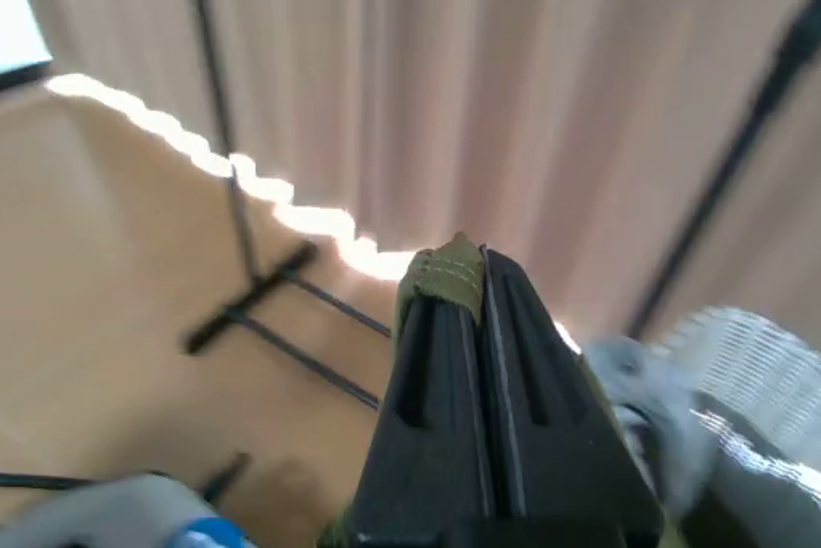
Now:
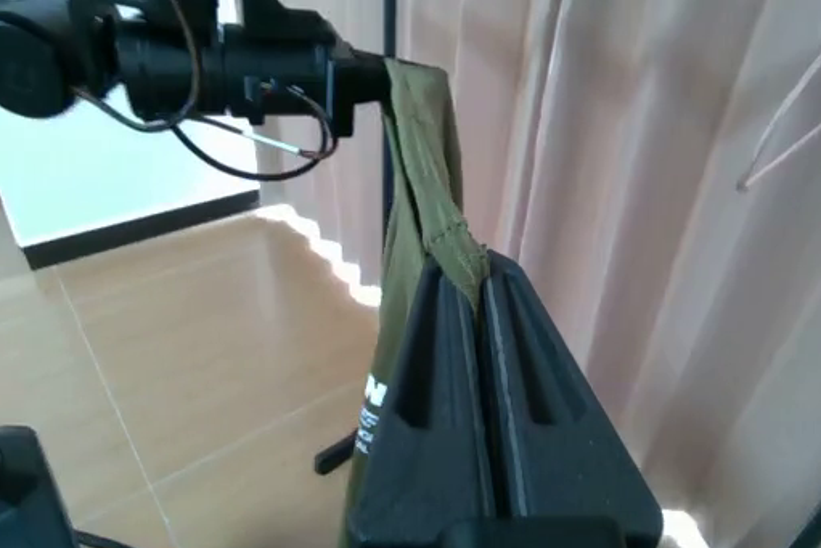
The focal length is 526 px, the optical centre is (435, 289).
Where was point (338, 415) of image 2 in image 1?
[201, 293]
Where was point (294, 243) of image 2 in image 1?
[110, 120]
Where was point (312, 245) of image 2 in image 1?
[134, 118]
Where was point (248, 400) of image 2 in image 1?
[89, 299]
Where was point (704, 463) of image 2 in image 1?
[565, 275]
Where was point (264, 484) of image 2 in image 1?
[128, 379]
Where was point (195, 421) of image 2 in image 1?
[27, 332]
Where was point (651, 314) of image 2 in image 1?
[506, 133]
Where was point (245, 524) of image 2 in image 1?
[115, 423]
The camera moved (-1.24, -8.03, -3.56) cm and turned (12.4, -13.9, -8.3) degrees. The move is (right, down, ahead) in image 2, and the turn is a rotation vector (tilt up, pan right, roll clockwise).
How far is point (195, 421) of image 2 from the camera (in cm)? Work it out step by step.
In image 1: (27, 332)
Lens distortion: too large to triangulate
Depth ≈ 120.4 cm
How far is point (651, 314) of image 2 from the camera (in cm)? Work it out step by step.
In image 1: (506, 133)
Lens distortion: small
With the camera's turn undone = (506, 133) rotated by (-12.4, 13.9, 8.3) degrees = (652, 266)
Disparity in y = 266 − 314 = -48 px
Pixels from centre = 266 − 289 = -23 px
Depth = (focal length × move down − pixels from centre × move ahead) ÷ disparity = (526 × (-8.03) − (-23) × (-3.56)) ÷ (-48) = (-4223.78 − 81.88) ÷ (-48) = -4305.66 ÷ (-48) = 89.7 cm
